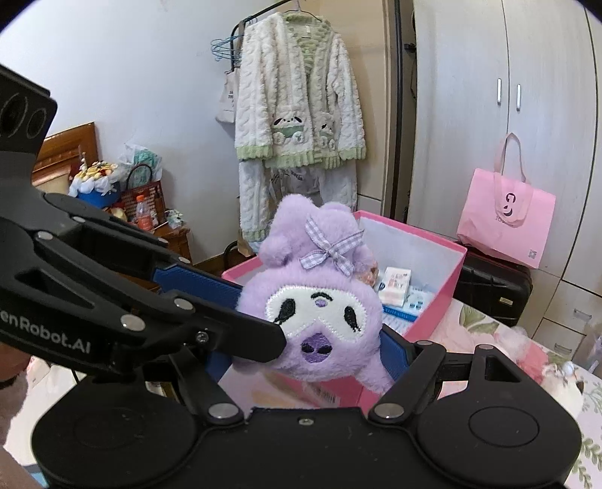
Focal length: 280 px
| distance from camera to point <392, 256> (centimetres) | 48 |
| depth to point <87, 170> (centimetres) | 87 |
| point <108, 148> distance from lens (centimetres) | 101 |
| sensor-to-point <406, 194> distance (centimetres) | 121 |
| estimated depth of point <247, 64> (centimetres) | 78 |
